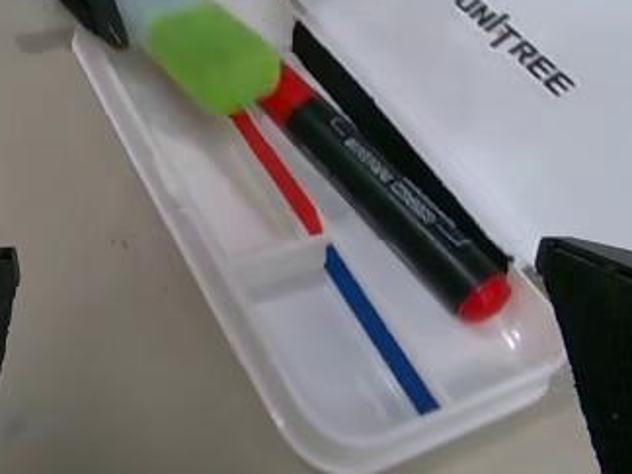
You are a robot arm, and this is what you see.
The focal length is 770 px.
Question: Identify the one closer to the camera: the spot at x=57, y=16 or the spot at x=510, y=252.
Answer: spot at x=510, y=252

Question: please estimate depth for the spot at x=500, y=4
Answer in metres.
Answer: 0.253

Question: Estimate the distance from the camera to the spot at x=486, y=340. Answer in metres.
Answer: 0.235

